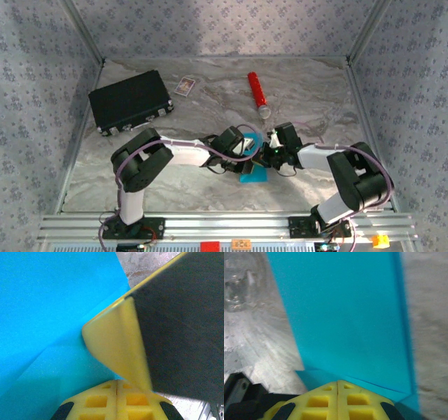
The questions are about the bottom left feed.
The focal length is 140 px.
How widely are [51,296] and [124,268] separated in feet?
0.17

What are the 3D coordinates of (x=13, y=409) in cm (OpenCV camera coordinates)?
(-4.4, 3.2, 6.0)

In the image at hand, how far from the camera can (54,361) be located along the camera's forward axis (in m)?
0.07

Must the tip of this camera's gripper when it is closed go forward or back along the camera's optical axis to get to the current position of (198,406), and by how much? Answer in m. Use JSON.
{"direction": "forward", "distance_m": 0.097}

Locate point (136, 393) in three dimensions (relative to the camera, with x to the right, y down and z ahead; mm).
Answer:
(12, 30, 71)

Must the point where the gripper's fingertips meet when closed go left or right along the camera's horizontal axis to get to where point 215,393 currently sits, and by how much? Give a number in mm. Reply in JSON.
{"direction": "right", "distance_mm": 32}

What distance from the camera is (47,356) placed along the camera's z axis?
0.07m

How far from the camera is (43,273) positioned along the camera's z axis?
62 mm

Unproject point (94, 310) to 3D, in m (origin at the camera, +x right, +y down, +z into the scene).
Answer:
(-0.011, -0.015, 0.079)

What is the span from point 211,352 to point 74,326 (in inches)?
2.38

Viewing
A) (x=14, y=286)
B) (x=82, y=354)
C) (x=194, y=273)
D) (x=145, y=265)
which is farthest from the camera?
(x=145, y=265)

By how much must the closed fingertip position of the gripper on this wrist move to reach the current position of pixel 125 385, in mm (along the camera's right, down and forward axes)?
(6, -6, -12)

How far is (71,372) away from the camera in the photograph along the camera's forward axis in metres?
0.07

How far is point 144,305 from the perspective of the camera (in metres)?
0.04

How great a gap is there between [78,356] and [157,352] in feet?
0.15

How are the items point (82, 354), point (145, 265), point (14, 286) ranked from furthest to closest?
point (145, 265), point (82, 354), point (14, 286)

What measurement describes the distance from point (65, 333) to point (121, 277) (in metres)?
0.05

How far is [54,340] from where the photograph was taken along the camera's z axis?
6.7 centimetres

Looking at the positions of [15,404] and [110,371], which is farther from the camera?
[110,371]

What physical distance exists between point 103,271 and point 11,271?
0.04 metres

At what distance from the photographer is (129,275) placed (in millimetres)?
96

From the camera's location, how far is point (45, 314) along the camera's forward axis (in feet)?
0.21

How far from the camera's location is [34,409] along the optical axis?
0.214ft

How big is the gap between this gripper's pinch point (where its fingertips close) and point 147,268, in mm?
92

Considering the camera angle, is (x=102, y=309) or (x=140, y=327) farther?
(x=102, y=309)

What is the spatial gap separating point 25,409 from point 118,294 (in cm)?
8.0

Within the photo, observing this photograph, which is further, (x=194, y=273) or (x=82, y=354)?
(x=82, y=354)
